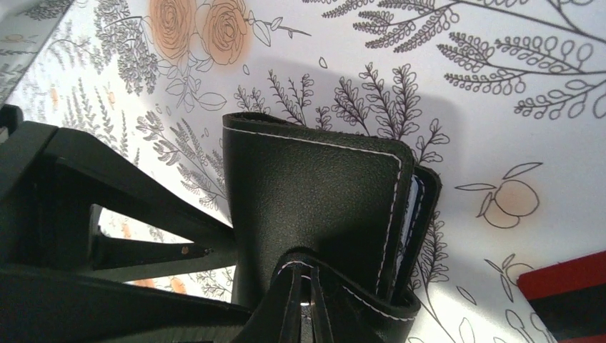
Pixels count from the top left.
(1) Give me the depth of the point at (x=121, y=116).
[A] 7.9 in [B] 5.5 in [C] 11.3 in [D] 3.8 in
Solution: [A] 7.9 in
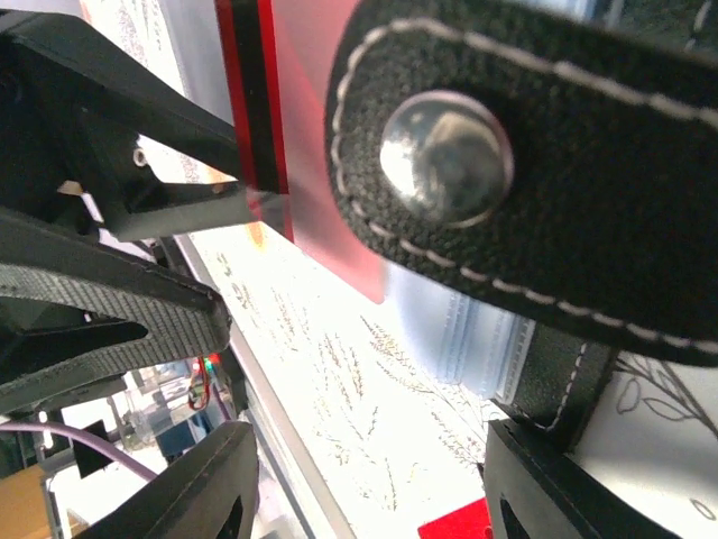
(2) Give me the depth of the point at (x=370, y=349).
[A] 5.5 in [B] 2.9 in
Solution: [A] 5.5 in
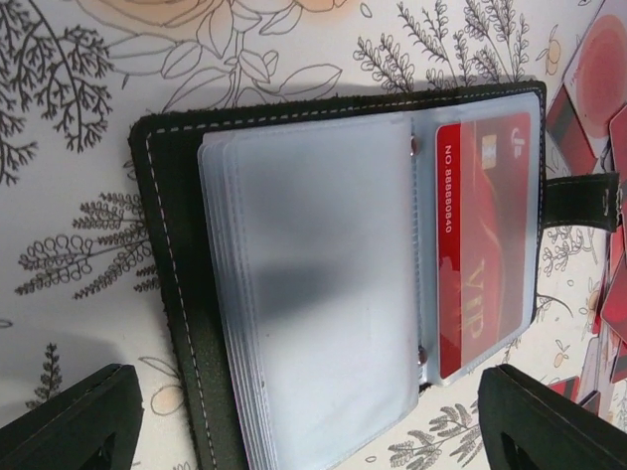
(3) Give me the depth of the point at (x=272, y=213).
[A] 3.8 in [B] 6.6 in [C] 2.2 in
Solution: [A] 3.8 in
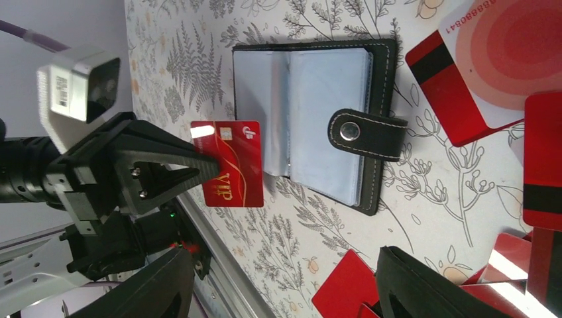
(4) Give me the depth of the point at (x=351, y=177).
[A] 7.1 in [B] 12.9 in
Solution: [A] 7.1 in
